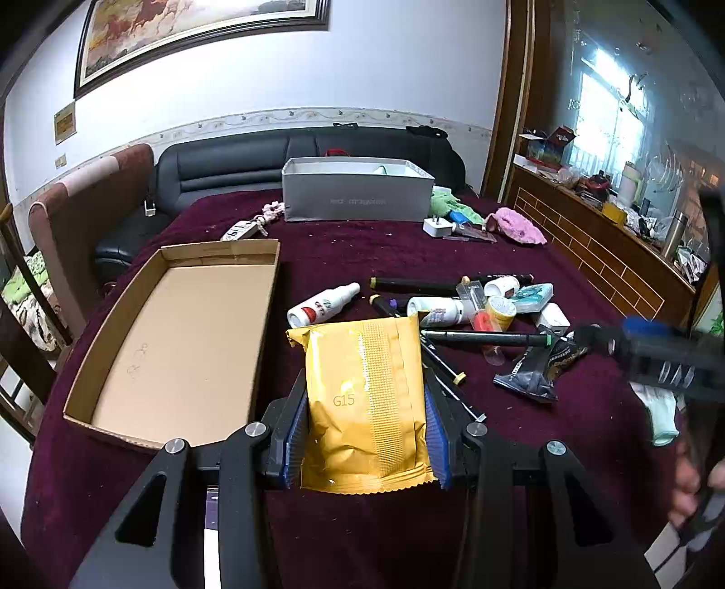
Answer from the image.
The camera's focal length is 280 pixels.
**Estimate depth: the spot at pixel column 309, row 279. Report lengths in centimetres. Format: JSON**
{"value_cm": 37.4}

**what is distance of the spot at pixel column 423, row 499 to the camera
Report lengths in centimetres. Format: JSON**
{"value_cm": 17.4}

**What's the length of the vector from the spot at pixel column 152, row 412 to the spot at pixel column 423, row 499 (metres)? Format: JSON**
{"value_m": 0.252}

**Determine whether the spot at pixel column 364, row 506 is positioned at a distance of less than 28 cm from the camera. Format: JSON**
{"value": true}

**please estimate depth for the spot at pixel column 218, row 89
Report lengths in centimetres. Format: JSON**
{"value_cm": 107.6}

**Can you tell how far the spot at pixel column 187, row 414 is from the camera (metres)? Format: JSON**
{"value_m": 0.202}

